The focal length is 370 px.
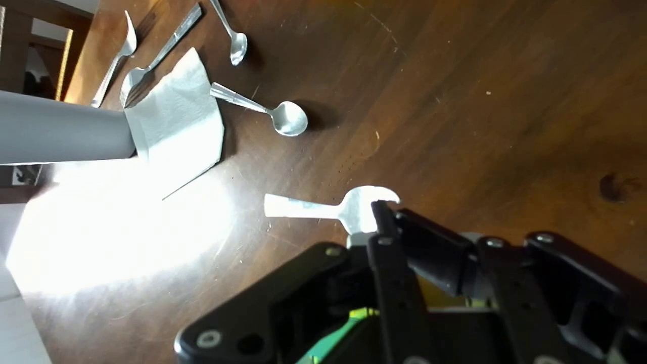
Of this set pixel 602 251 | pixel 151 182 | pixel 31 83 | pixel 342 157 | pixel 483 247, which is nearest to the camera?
pixel 483 247

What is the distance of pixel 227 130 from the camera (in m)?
0.449

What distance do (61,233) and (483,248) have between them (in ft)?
2.638

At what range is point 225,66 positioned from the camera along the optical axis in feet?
1.456

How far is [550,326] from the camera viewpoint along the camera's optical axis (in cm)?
7.8

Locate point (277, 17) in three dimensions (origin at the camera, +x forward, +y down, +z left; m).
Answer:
(0.398, -0.180, 0.053)

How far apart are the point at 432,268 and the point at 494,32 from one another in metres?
0.243

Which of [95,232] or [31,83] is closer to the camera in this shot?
[95,232]

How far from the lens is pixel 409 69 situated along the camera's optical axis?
12.78 inches

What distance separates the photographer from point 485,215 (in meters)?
0.295

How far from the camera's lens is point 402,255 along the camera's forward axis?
11.5cm

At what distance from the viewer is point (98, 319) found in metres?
0.643

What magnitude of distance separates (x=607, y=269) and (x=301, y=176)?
1.008ft

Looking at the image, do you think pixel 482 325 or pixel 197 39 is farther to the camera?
pixel 197 39

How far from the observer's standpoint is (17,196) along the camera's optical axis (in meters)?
0.754

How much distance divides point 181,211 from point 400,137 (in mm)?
323

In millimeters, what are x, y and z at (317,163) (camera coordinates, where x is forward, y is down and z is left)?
(381, -22, 9)

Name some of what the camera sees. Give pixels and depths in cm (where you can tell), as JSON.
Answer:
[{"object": "napkin", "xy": [184, 116], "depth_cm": 48.6}, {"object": "fork", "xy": [354, 205]}]
